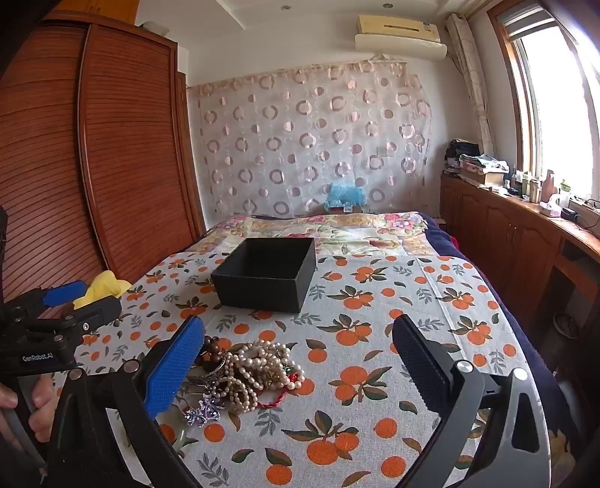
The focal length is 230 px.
> Report the point-to-point distance between pixel column 262, row 85 and pixel column 358, row 448. (Unit: centimeters)
239.6 cm.
> Distance of pixel column 262, row 85 from the lens, in centimeters?
173.5 cm.
> Report the point-to-point distance between pixel column 120, row 218 and pixel column 419, row 100. (Unit: centimeters)
240.9 cm.
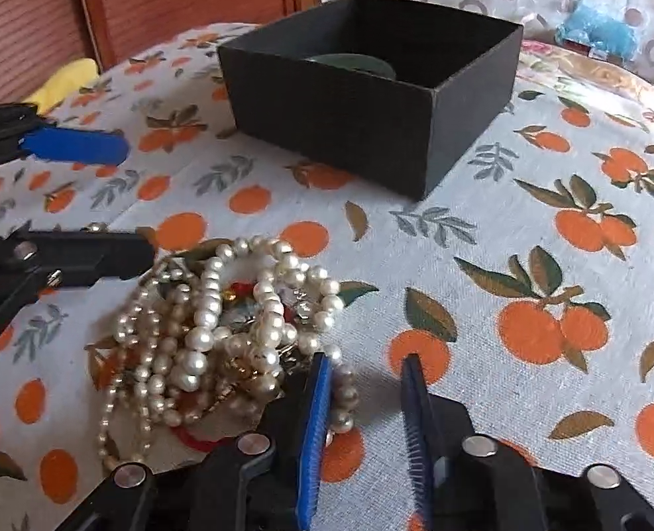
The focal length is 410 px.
> Report the point-to-point distance between pixel column 240, row 271 and pixel column 105, row 283. (Unit: centimeters)
6.7 cm.
> Distance of pixel column 419, row 240 from the lens, in centimeters?
16.5 cm.
> Report the point-to-point distance between pixel column 543, row 12 and pixel column 597, row 263. (Unit: centimeters)
196.6 cm.
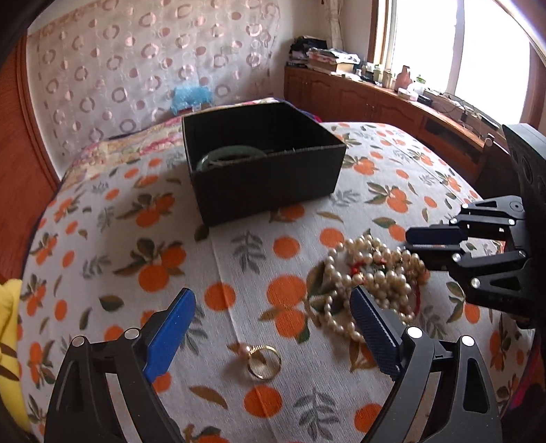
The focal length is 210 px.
> Report the point-to-point distance between pixel column 365, row 64 and pixel column 307, row 302. (Unit: centimeters)
202.5 cm.
> Distance of pixel column 261, row 190 from the lens, in centimeters?
16.5 cm.
> Report the point-to-point distance between pixel column 261, row 190 and pixel column 340, row 140. (Unit: centimeters)
8.1 cm.
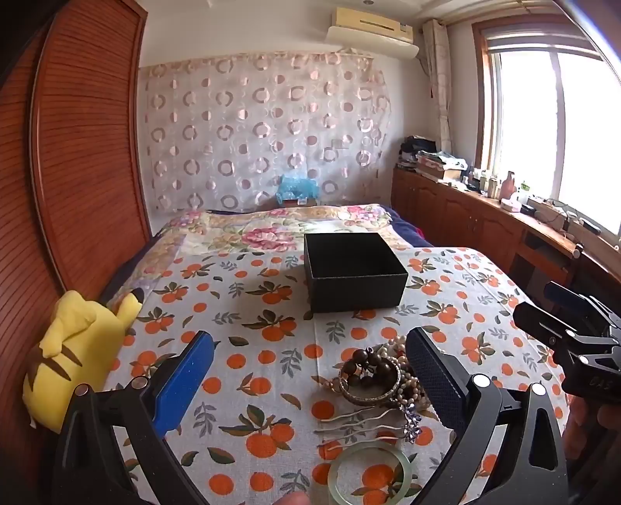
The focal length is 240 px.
> Report the point-to-point distance between pixel column 282, row 185 and pixel column 472, row 160. (Unit: centimeters)
172.7 cm.
> Distance of pixel column 282, row 185 from the lens, in centimeters?
206.7 cm.
> Report the point-to-point distance between pixel column 194, row 142 and pixel column 267, row 85. (Unit: centimeters)
79.1 cm.
